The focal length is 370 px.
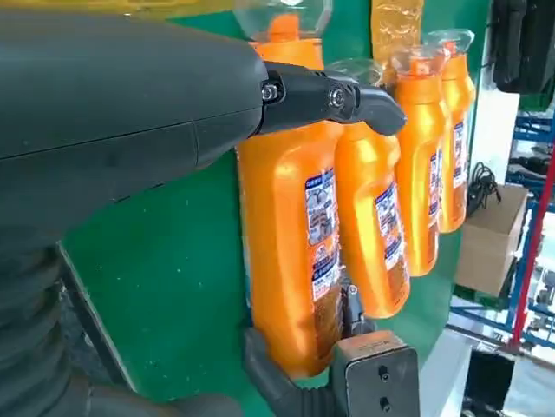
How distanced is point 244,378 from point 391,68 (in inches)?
14.29

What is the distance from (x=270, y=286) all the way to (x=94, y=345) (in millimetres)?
121

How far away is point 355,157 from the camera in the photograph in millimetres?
308

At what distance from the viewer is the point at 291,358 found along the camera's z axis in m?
0.307

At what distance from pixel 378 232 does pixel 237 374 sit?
0.186 metres

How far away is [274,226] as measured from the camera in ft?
0.876

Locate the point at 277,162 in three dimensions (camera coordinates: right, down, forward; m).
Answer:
(0.000, -0.031, 0.248)

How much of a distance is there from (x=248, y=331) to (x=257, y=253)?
0.078 meters

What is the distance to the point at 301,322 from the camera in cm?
29.4

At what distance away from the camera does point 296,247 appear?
0.273 metres

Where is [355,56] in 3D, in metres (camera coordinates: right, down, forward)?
(0.079, -0.152, 0.369)

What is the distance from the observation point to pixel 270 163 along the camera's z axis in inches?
9.83

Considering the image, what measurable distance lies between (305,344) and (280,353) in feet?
0.078

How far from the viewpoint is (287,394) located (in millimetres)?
299

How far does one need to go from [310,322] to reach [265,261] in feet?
0.214

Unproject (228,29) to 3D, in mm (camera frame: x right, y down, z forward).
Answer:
(-32, -119, 251)

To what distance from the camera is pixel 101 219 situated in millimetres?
213

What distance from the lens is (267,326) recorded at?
0.307 metres
